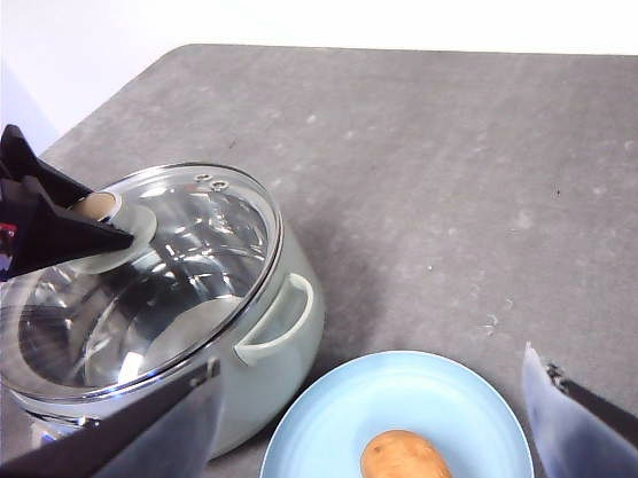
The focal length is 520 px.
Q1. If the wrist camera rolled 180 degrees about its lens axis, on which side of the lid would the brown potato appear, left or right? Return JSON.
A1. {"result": "left"}

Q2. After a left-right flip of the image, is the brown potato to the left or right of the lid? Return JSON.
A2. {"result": "left"}

